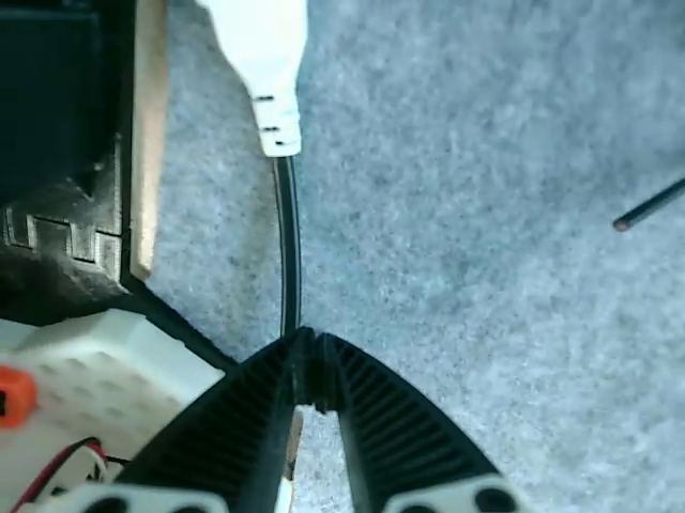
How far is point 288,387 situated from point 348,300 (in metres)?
0.053

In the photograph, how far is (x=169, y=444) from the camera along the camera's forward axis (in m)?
0.087

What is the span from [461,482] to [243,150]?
0.101 metres

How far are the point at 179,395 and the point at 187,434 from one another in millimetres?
82

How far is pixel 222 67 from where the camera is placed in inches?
4.98

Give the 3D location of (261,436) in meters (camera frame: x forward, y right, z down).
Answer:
(0.091, -0.018, 0.034)

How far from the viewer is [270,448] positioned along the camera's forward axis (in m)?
0.093

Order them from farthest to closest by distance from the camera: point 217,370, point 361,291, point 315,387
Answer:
point 217,370 → point 361,291 → point 315,387

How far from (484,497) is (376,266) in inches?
3.27

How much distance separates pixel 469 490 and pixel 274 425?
4.0 cm

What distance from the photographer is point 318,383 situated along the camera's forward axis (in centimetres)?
12.0

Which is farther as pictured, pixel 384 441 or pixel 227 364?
pixel 227 364

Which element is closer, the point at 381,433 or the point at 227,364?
the point at 381,433

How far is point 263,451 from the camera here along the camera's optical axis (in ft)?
0.294

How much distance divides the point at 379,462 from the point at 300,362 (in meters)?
0.033

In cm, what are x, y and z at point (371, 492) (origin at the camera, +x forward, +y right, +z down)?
(8.3, 0.3, 4.0)

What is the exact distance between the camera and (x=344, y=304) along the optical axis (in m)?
0.159

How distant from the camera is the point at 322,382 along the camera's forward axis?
0.392ft

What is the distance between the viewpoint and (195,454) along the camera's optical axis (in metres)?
0.085

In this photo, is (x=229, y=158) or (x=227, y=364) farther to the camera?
(x=227, y=364)

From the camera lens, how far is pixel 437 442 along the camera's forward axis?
0.091m

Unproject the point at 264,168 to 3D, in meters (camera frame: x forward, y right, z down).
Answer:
(0.139, -0.026, -0.026)

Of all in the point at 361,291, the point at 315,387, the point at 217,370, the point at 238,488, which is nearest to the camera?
the point at 238,488
